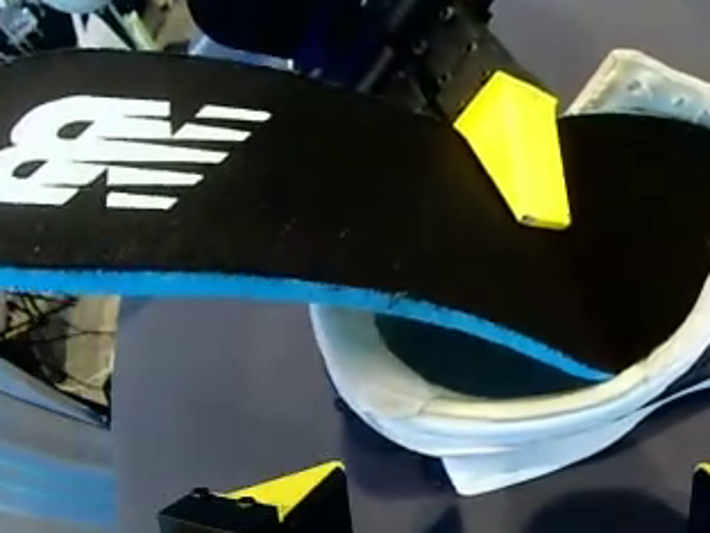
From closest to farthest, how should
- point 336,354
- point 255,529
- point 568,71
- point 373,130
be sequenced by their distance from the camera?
point 255,529, point 373,130, point 336,354, point 568,71

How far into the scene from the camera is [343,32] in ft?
0.539

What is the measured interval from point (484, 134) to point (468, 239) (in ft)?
0.114

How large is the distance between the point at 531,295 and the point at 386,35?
0.107 m

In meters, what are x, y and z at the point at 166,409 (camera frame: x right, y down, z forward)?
(-0.132, 0.089, 0.295)

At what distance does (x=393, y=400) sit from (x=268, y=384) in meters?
0.156

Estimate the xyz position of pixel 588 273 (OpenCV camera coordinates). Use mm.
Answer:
(58, 1, 108)

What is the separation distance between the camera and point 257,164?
0.273ft

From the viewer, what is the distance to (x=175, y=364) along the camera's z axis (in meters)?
0.306

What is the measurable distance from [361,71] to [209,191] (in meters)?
0.111

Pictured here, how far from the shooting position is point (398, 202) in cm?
9.3

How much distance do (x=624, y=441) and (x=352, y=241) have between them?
0.160 m

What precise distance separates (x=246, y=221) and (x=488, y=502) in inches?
6.66

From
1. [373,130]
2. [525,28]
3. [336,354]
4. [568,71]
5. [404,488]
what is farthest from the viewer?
[525,28]

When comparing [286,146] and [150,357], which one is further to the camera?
[150,357]

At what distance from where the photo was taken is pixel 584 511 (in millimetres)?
163

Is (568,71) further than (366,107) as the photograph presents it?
Yes

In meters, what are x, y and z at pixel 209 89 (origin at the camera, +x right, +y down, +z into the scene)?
(-0.032, -0.035, 0.091)

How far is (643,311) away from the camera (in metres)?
0.104

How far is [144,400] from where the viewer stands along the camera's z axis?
1.012 feet

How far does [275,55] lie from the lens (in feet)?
0.557

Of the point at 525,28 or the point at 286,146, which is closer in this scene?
the point at 286,146

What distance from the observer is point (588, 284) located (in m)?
0.107
